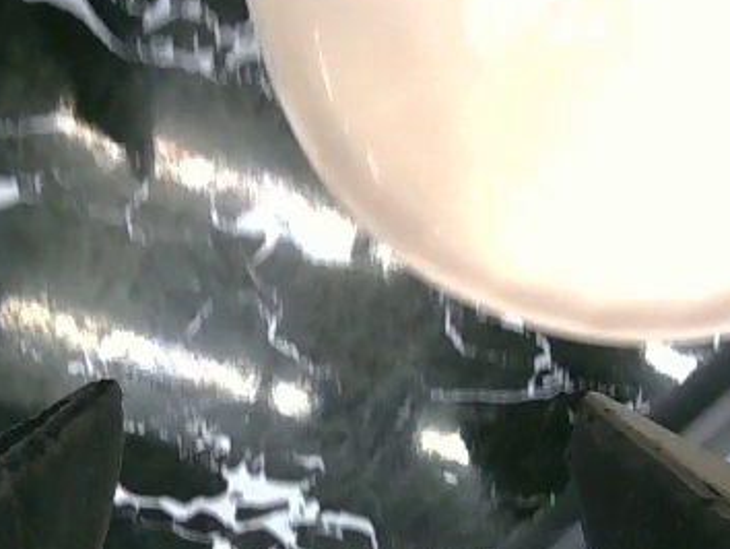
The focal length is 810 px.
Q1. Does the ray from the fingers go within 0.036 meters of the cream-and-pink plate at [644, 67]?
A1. nope

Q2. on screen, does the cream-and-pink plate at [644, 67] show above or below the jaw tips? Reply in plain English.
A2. The cream-and-pink plate at [644, 67] appears above the jaw tips in the picture.

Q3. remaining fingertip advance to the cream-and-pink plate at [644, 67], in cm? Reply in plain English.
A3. Only counting the approach direction, the cream-and-pink plate at [644, 67] is forward of the fingertip plane by 6.5 centimeters.

